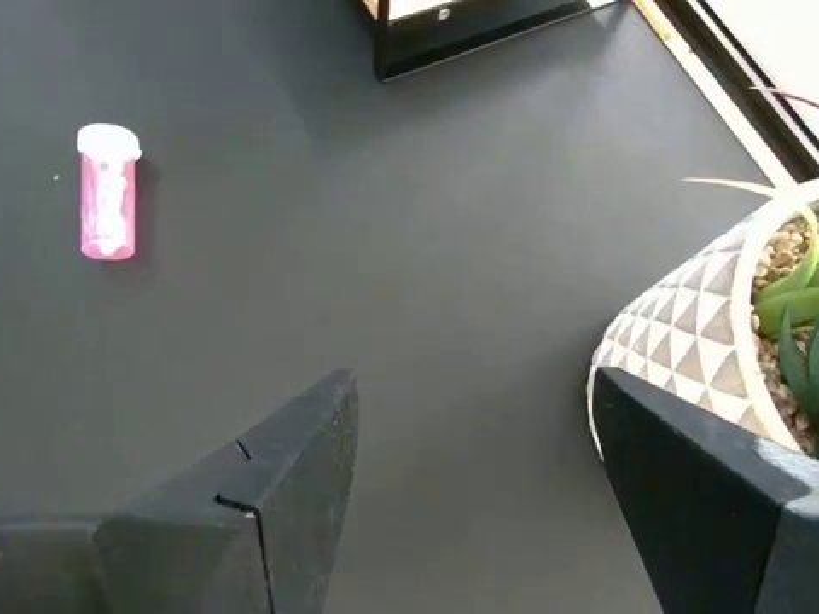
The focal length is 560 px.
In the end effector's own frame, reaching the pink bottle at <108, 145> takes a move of 7 in left, 1 in up and 7 in forward.
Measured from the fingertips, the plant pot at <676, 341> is 5 in away.
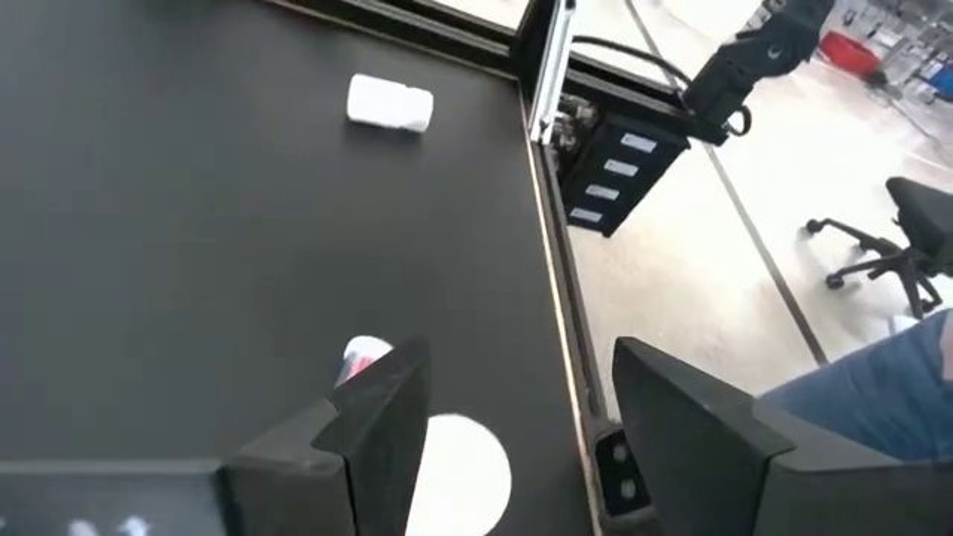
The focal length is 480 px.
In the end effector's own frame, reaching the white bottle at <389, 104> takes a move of 3 in left, 2 in up and 12 in forward.
